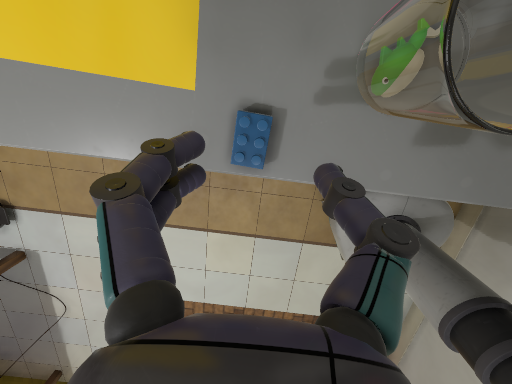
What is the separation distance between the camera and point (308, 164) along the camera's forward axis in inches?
7.32

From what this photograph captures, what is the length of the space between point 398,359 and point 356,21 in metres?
1.73

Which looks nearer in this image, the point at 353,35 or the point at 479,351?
the point at 353,35

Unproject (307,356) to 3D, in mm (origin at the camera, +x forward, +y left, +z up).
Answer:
(30, -7, -23)

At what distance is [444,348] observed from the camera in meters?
1.01

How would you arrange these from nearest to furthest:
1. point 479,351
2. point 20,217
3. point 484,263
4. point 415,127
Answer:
1. point 415,127
2. point 479,351
3. point 484,263
4. point 20,217

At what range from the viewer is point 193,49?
15.8 centimetres

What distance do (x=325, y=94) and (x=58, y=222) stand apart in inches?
55.50

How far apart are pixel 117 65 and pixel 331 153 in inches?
6.95

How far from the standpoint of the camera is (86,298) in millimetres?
1276

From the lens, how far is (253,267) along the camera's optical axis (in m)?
1.16

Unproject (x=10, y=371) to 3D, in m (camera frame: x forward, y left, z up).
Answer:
(1.544, 1.717, -1.255)

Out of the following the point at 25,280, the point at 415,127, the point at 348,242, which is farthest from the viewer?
the point at 25,280

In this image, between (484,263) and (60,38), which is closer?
(60,38)

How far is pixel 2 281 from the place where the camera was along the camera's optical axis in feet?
4.09

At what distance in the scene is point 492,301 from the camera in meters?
0.44

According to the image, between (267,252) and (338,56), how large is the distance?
3.449 ft

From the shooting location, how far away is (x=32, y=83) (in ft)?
0.56

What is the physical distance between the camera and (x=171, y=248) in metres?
1.14

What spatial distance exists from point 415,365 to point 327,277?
646 millimetres

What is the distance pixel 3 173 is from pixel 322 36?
4.850 feet

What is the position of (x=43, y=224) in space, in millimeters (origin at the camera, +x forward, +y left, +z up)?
(1104, 1062, -162)

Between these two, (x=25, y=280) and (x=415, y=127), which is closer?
(x=415, y=127)
